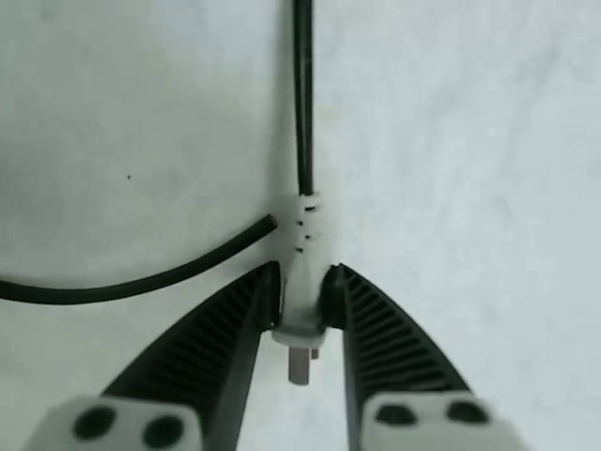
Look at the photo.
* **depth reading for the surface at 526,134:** 12.0 cm.
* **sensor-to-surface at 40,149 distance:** 11.2 cm.
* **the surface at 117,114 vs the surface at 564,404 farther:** The surface at 564,404.
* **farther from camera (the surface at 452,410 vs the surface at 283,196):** The surface at 283,196.
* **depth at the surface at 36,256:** 12.1 cm.
